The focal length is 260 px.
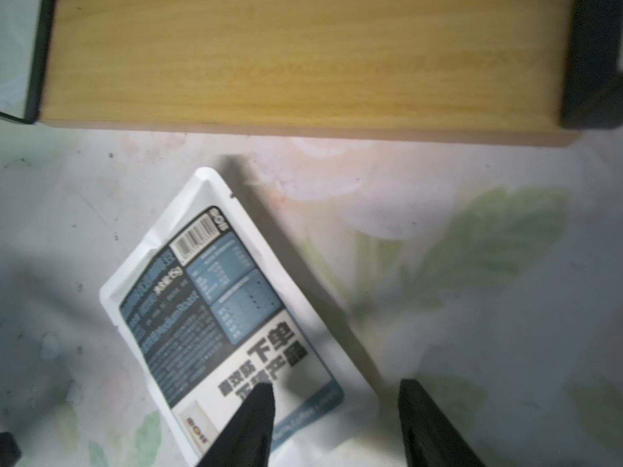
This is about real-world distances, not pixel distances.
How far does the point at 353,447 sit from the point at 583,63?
0.483 ft

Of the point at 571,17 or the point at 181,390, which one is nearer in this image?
the point at 571,17

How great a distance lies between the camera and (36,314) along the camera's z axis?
190mm

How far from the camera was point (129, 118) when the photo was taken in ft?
0.516

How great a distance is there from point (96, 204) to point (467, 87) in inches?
8.18

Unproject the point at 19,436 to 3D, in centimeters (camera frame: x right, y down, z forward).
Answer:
(-19.6, 12.7, 18.7)

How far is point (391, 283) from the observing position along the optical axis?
0.102 m

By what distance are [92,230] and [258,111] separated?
0.133 meters

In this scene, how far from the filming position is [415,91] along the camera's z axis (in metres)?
0.095

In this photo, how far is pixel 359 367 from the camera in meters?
0.104

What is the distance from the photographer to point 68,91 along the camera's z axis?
17.9 cm

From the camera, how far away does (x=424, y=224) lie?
3.92 inches

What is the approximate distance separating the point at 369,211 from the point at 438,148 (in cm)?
3.5

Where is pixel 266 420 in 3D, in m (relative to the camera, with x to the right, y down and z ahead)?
(-0.014, 0.058, 0.086)

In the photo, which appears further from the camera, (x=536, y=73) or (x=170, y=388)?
(x=170, y=388)

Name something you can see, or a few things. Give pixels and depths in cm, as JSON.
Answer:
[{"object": "shelf", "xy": [306, 70], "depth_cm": 11.3}]

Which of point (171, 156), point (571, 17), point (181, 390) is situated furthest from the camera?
point (171, 156)

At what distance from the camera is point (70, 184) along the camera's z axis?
18.6 centimetres
